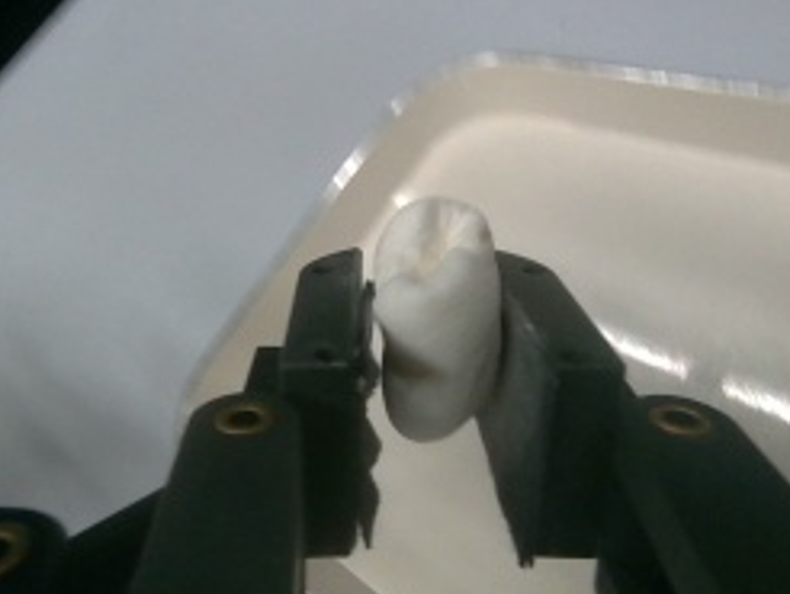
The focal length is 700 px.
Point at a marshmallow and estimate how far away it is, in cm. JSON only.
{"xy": [435, 306], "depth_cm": 8.5}
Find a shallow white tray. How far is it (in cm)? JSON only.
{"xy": [775, 229], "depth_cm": 15.8}
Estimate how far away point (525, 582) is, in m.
0.14
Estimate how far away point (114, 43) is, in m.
0.39
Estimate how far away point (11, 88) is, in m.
0.42
